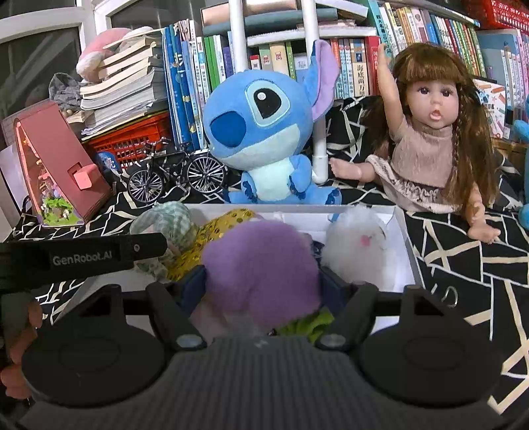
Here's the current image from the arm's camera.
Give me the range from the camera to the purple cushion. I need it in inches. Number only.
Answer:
5.6
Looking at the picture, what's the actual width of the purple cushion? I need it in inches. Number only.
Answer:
2.7
